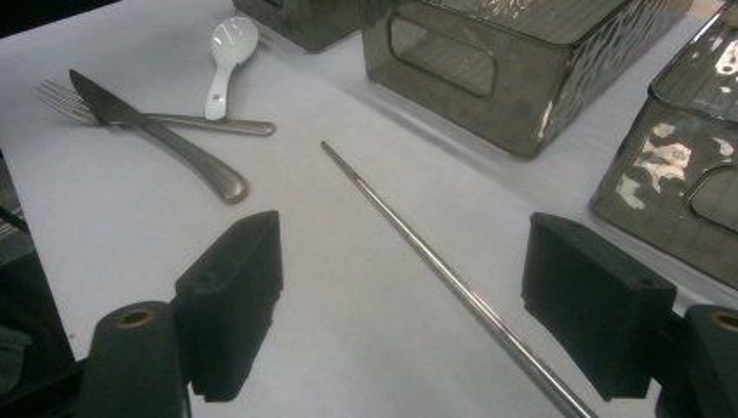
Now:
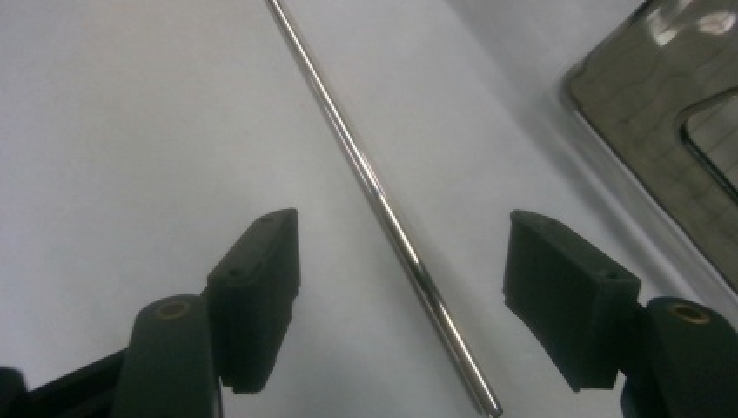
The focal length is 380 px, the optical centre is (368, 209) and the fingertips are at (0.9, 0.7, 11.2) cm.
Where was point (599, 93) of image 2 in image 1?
[620, 206]
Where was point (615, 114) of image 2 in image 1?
[639, 220]
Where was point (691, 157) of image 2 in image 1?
[722, 234]
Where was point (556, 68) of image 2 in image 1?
[579, 202]
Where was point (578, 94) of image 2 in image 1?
[605, 213]
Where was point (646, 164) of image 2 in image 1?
[684, 250]
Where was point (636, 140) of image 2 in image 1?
[666, 236]
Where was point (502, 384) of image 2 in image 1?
out of view
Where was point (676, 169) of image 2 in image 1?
[712, 249]
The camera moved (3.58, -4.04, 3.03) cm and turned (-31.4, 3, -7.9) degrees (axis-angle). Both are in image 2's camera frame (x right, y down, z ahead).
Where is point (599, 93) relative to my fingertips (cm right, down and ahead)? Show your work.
Same point in image 1: (620, 206)
Lens distortion: small
With the camera's turn undone = (620, 206) rotated by (31.4, -3, 7.9) degrees = (638, 19)
Disparity in y = 19 - 93 = -74 px
Pixels from centre = 19 - 209 = -190 px
Depth = (focal length * move down - pixels from centre * move ahead) / disparity = (380 * (-4.04) - (-190) * 3.03) / (-74) = (-1535.2 - (-575.7)) / (-74) = -959.5 / (-74) = 13.0 cm
Right of the camera = (x - centre x) * depth / focal length = (599 - 368) * 13.0 / 380 = 7.9 cm
Down from the camera = (y - centre y) * depth / focal length = (93 - 209) * 13.0 / 380 = -4.0 cm
From the fingertips = (right, down, depth) - fingertips = (7.9, -4.0, 13.0) - (0.9, 0.7, 11.2) = (7.0, -4.7, 1.8) cm
Would the fingertips close on that exact spot? no
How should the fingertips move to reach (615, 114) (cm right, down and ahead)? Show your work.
Same point in image 1: (639, 220)
Lens distortion: small
With the camera's turn undone = (639, 220) rotated by (31.4, -3, 7.9) degrees = (650, 39)
Disparity in y = 39 - 114 = -75 px
Pixels from centre = 39 - 209 = -170 px
Depth = (focal length * move down - pixels from centre * move ahead) / disparity = (380 * (-4.04) - (-170) * 3.03) / (-75) = (-1535.2 - (-515.1)) / (-75) = -1020.1 / (-75) = 13.6 cm
Right of the camera = (x - centre x) * depth / focal length = (615 - 368) * 13.6 / 380 = 8.8 cm
Down from the camera = (y - centre y) * depth / focal length = (114 - 209) * 13.6 / 380 = -3.4 cm
From the fingertips = (right, down, depth) - fingertips = (8.8, -3.4, 13.6) - (0.9, 0.7, 11.2) = (7.9, -4.1, 2.4) cm
Would the fingertips close on that exact spot? no
